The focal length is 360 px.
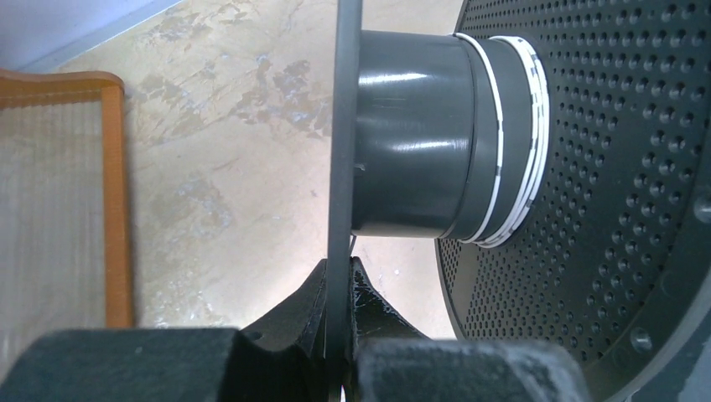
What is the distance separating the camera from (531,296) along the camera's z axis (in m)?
0.116

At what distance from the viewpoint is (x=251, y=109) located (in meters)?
0.462

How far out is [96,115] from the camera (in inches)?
16.75

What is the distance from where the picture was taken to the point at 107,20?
47.0 cm

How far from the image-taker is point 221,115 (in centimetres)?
45.4

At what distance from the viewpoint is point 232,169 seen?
17.07 inches

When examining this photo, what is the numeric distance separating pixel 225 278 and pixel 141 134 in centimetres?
20.5

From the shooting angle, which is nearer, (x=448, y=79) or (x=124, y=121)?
(x=448, y=79)

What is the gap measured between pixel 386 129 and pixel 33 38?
0.543 m

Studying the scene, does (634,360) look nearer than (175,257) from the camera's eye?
Yes

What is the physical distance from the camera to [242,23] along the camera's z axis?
1.646ft

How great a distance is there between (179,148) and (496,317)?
415 mm

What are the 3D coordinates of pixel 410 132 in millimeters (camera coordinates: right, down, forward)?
(15, -22, 109)

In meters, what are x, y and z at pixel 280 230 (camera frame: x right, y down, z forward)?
(-0.094, 0.031, 0.420)

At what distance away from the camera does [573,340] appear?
95 millimetres

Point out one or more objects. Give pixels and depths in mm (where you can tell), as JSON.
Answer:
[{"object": "perforated inner disc", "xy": [604, 167], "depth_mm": 88}, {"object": "thin outer disc", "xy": [342, 126]}, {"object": "grey hub", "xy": [411, 142], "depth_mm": 109}]

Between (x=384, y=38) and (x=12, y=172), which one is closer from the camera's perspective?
(x=384, y=38)

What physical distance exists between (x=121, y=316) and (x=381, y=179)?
353 millimetres
